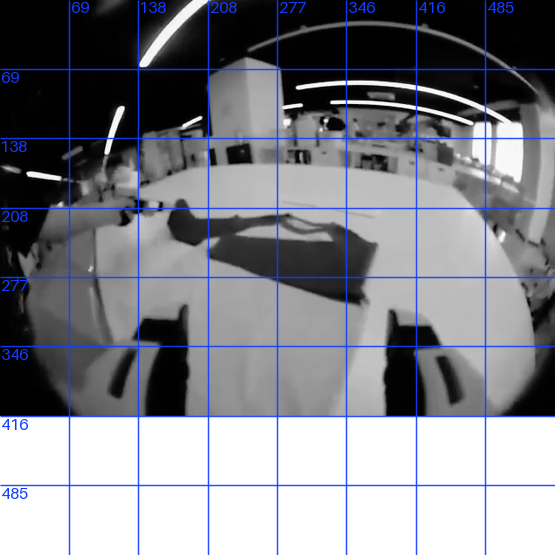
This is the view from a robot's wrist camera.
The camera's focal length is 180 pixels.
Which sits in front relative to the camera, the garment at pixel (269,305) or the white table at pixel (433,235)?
the garment
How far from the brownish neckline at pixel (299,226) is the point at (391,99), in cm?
669.2 centimeters
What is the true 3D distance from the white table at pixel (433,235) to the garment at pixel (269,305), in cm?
40.5 centimeters
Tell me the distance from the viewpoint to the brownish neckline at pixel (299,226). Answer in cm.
41.9 centimeters
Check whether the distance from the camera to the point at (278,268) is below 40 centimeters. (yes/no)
yes
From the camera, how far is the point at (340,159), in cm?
235.0 centimeters
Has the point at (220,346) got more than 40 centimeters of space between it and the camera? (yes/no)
no
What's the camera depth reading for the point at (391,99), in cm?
423.2 centimeters
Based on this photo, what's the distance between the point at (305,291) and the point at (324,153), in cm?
232.9 centimeters
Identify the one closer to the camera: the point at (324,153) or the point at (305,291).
the point at (305,291)
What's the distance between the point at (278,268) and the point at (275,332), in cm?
11.9 centimeters
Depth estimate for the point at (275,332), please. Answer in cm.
19.4 centimeters
